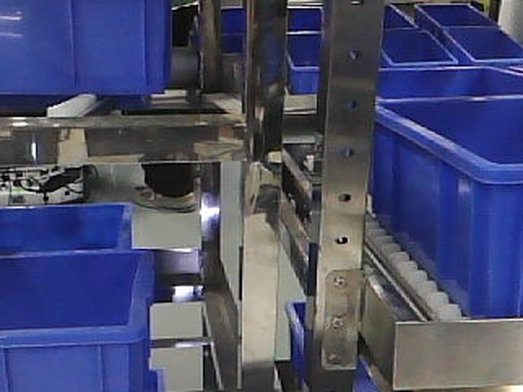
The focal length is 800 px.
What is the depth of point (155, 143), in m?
0.758
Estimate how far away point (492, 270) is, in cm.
76.1
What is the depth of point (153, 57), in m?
1.138
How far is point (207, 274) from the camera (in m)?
1.638
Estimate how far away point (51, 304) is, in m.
1.170
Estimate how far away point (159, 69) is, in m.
1.145
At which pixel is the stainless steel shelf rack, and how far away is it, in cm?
(424, 361), 76.0 cm
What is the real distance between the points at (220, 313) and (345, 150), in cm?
71.5
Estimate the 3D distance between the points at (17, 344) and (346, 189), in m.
0.378
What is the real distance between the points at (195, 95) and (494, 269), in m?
0.838
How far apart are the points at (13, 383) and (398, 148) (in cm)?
54.6
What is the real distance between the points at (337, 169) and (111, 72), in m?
0.466
